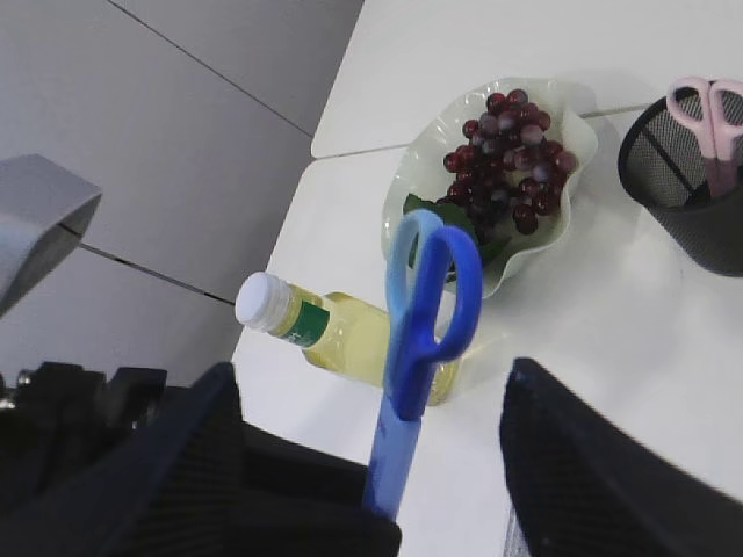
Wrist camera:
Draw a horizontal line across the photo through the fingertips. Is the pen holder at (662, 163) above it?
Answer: Yes.
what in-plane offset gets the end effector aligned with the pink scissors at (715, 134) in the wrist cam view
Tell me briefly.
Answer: About 20.5cm right and 0.0cm up.
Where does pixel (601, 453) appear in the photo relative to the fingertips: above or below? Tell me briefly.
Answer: Pixel (601, 453) appears below the fingertips in the photo.
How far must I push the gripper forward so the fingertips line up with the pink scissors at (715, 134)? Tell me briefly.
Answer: Still 22.6cm.
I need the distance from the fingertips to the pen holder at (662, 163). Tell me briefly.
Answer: The pen holder at (662, 163) is 33.7cm away.
